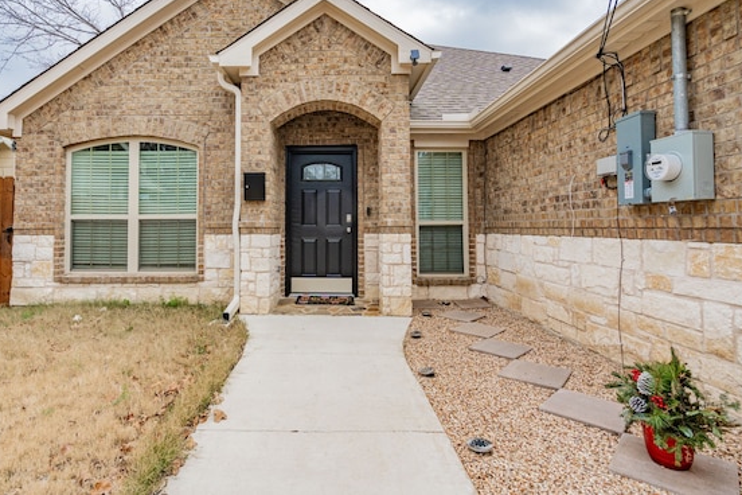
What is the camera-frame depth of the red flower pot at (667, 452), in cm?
224.8
